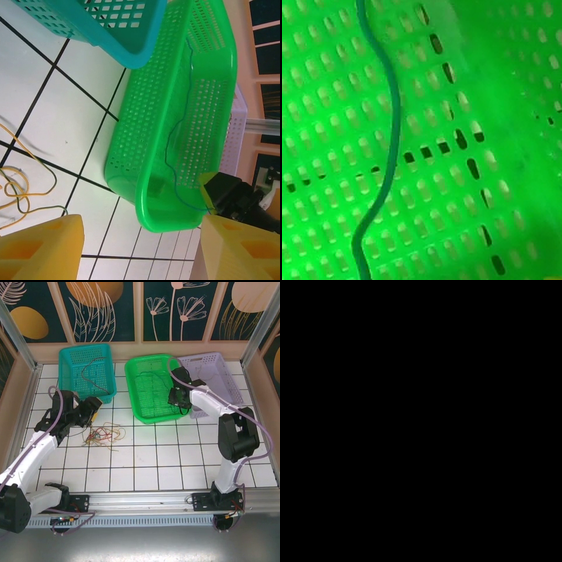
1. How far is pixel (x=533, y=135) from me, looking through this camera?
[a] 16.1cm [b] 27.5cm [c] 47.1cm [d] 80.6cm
a
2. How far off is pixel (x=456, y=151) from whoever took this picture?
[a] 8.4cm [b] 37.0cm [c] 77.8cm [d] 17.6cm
d
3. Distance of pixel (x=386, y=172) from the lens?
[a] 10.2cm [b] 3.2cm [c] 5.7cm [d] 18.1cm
d
